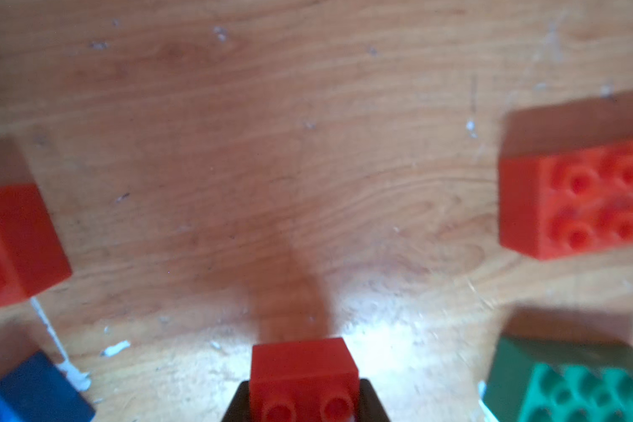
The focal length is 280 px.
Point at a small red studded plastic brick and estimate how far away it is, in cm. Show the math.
Position in the image: (599, 197)
Edges: (598, 146), (613, 247)
Apparent size = sqrt((613 - 598)^2 + (247 - 146)^2) = 102 px
True size ≈ 3.1 cm
Depth = focal length * true size / apparent size = 280 * 3.1 / 102 = 8.5 cm
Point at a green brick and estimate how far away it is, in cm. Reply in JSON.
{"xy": [585, 396], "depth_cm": 10.2}
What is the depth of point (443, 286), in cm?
11.2
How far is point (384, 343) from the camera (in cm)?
11.5
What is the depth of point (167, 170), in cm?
9.5
